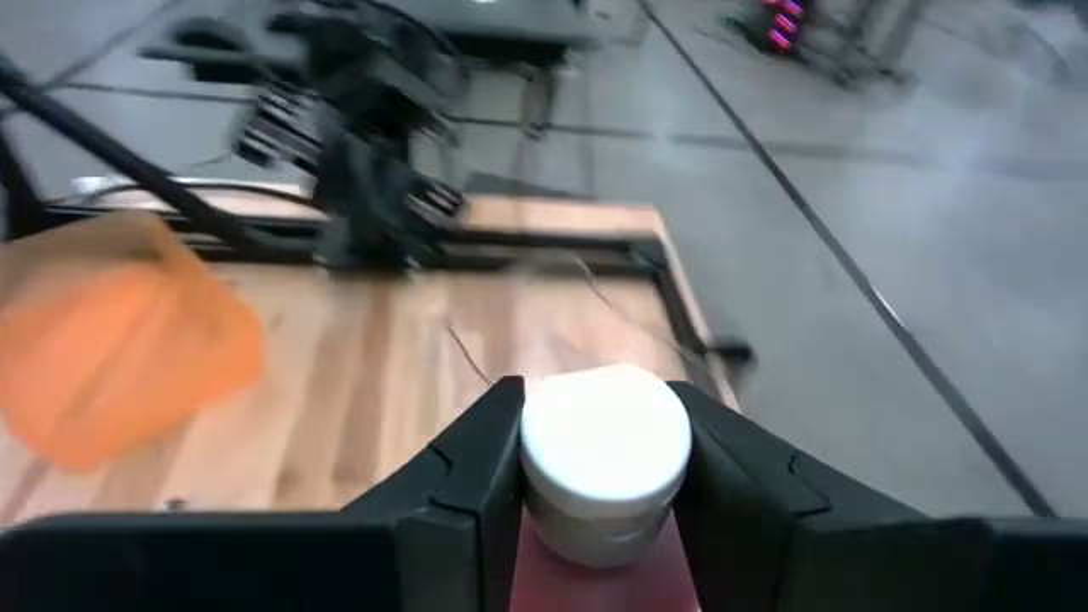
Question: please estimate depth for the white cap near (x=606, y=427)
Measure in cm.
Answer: 8.0 centimetres

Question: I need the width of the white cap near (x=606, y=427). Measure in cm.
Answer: 2.6 centimetres

